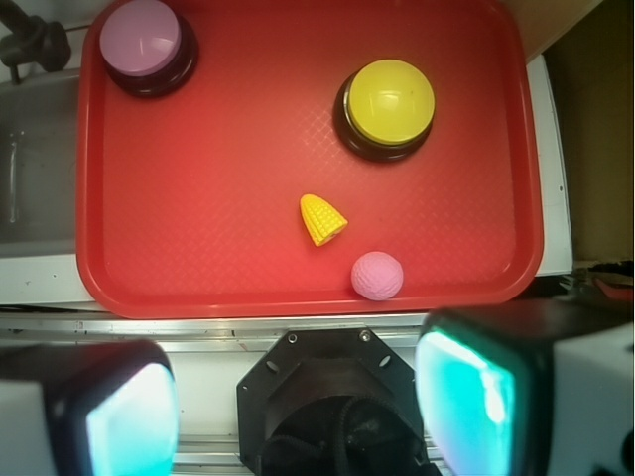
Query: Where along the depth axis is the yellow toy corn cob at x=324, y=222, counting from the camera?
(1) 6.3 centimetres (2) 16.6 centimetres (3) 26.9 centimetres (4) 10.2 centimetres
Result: (3) 26.9 centimetres
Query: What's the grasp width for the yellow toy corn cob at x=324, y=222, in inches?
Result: 1.1 inches.
